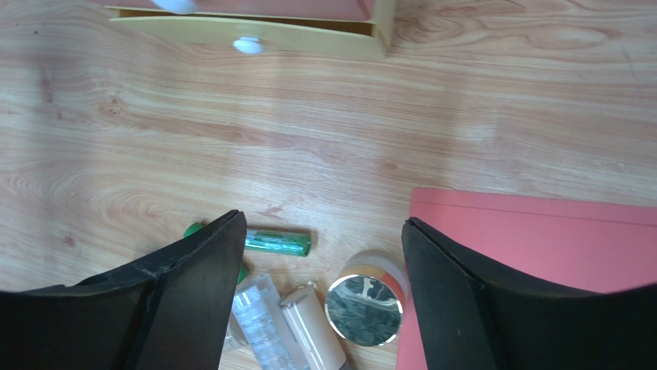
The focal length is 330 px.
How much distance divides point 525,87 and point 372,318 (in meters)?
0.187

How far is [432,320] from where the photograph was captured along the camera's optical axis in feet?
0.352

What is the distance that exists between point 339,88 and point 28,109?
1.152ft

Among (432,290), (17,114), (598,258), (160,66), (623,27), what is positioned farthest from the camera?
(17,114)

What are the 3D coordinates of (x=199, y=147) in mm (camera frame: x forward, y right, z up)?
(303, -114, 33)

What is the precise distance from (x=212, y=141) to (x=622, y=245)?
1.047 ft

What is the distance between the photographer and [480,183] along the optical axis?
23.8 centimetres

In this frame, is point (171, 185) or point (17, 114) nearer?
point (171, 185)

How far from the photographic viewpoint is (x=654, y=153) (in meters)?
0.206

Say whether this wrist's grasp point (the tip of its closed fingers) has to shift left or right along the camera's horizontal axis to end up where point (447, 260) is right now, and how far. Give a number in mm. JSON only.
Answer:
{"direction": "right", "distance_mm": 35}

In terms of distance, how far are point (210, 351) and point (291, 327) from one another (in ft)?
0.573

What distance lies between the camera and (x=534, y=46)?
0.215 meters

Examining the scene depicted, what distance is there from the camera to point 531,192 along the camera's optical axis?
0.753 feet

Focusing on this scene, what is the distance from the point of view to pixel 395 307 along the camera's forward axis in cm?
22.2

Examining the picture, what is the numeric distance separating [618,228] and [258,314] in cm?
26.6

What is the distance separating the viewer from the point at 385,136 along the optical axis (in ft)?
0.829

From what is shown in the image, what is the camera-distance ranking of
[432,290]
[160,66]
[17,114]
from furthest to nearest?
1. [17,114]
2. [160,66]
3. [432,290]

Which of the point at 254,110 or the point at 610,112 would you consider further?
the point at 254,110

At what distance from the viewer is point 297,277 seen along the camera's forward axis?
29.5 centimetres

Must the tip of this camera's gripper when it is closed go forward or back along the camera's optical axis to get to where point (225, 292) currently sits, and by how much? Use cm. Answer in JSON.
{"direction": "back", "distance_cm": 2.7}

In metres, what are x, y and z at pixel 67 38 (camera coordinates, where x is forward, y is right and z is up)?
(0.327, -0.257, 0.145)

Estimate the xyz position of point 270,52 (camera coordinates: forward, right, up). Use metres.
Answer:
(0.268, -0.043, 0.107)

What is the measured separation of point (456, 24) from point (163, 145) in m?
0.269

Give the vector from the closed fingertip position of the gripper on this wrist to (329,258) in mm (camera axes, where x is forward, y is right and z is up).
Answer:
(134, 5, -47)

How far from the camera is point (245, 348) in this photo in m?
0.325

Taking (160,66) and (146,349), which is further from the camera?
(160,66)

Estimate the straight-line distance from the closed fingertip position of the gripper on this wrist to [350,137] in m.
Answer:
0.125
